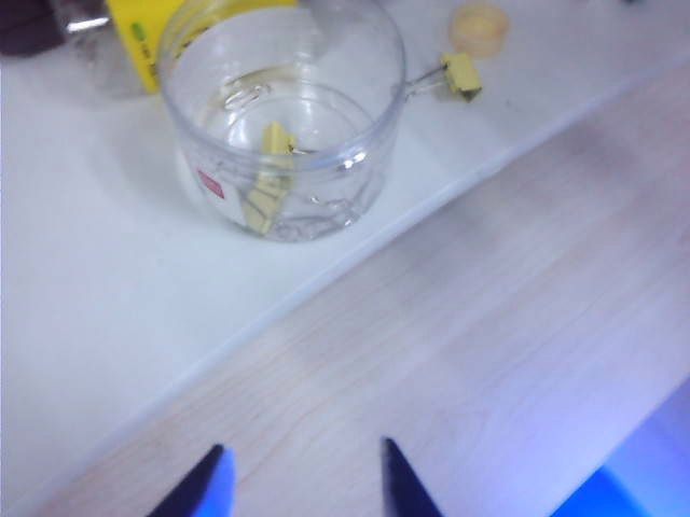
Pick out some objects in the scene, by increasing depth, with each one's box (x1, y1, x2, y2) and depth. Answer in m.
- yellow binder clip: [243, 122, 295, 235], 0.204 m
- yellow box: [107, 0, 298, 92], 0.218 m
- clear plastic container: [52, 0, 144, 97], 0.218 m
- black object: [0, 0, 64, 56], 0.253 m
- clear plastic container: [157, 0, 405, 241], 0.260 m
- yellow binder clip: [406, 53, 482, 101], 0.266 m

